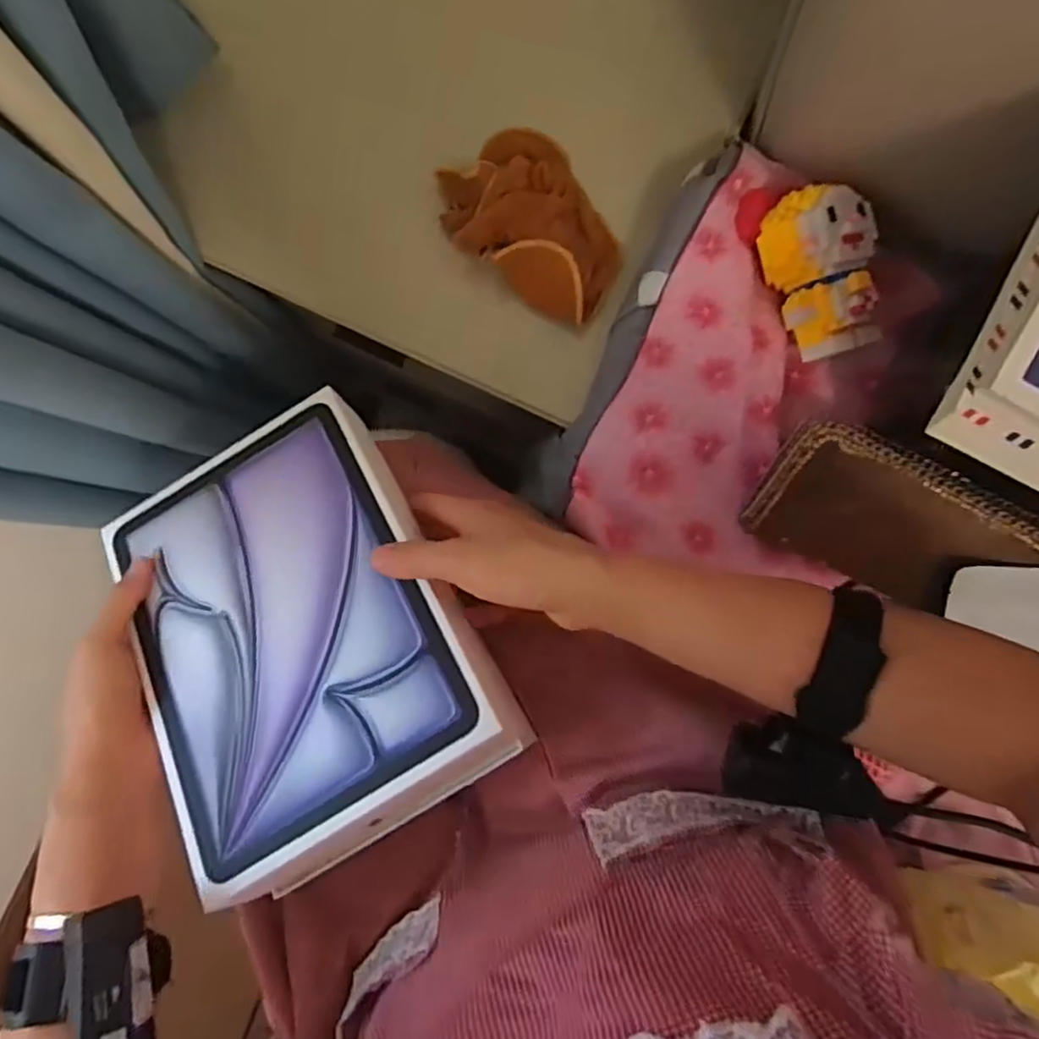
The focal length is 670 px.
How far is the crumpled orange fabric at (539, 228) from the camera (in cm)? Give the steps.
Endpoints: (480, 150), (588, 323)
True size ~ 15.7 cm
Size in pixels = sqrt((588 - 480)**2 + (323 - 150)**2) = 204 px
Depth = focal length * true size / size in pixels = 670 * 15.7 / 204 = 51.6 cm
